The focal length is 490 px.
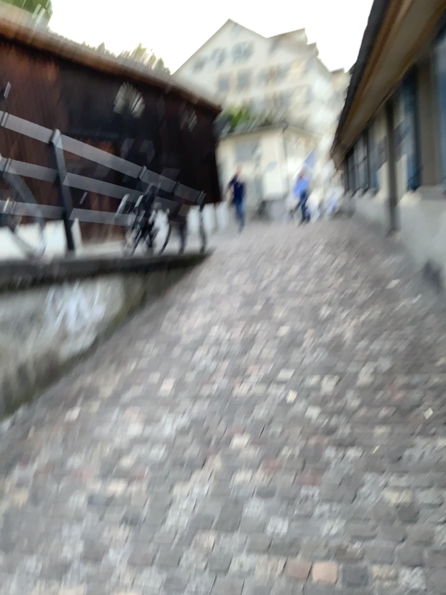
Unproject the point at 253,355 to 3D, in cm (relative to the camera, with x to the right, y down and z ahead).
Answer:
(25, 51, 389)

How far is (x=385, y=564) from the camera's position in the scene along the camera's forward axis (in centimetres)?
170

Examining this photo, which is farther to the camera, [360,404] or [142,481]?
[360,404]

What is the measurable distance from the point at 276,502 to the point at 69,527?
0.89m

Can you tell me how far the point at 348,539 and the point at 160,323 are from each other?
332cm

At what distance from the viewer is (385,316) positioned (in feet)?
14.4

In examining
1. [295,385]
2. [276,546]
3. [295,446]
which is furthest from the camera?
[295,385]

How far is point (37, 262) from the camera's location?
351cm

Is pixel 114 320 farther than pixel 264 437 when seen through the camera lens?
Yes

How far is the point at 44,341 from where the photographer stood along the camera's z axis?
3.61 metres

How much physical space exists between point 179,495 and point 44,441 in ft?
3.49

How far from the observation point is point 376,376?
3244 millimetres

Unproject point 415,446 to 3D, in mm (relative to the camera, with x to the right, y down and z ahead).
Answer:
(947, 758, 2414)

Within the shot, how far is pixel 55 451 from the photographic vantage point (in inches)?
109

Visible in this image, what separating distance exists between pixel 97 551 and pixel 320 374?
1913 mm

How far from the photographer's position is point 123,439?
2.81 meters

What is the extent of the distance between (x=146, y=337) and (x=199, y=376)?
115cm

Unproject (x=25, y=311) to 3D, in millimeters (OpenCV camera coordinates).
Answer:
(-1340, 140, 3373)

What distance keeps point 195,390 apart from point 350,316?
6.06ft

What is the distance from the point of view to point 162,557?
73.5 inches

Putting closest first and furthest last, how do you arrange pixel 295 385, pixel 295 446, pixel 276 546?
pixel 276 546 < pixel 295 446 < pixel 295 385

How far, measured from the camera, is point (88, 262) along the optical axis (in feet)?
14.0
